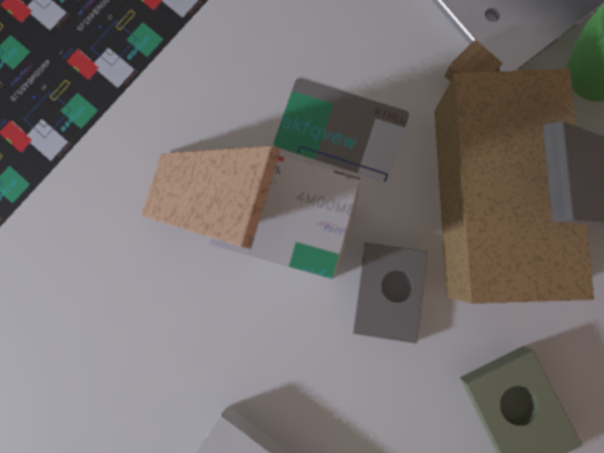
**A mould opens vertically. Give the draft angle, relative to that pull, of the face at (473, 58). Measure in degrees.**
90

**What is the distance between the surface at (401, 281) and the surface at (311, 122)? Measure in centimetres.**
12.7

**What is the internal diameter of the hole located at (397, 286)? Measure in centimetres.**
2.1

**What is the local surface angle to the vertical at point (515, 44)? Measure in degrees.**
90

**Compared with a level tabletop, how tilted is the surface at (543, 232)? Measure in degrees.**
0

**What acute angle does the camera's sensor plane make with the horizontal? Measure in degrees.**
6

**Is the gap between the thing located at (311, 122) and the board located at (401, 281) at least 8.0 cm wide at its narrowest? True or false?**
False.

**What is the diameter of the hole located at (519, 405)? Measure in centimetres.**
2.4

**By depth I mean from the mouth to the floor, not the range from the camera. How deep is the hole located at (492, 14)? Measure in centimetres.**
0.9

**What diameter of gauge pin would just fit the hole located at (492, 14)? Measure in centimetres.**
1.1

